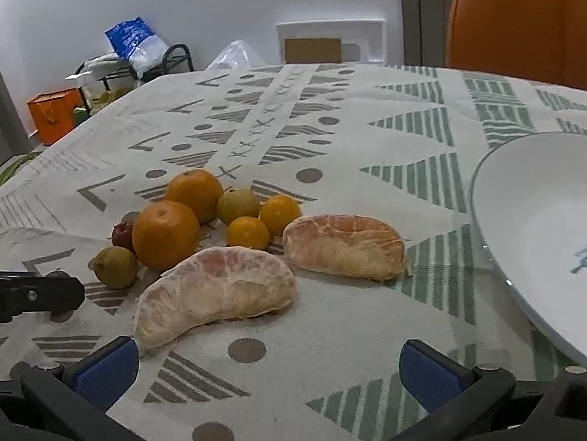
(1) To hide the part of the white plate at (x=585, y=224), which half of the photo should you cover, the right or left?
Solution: right
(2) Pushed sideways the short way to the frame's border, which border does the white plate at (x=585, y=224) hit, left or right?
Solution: right
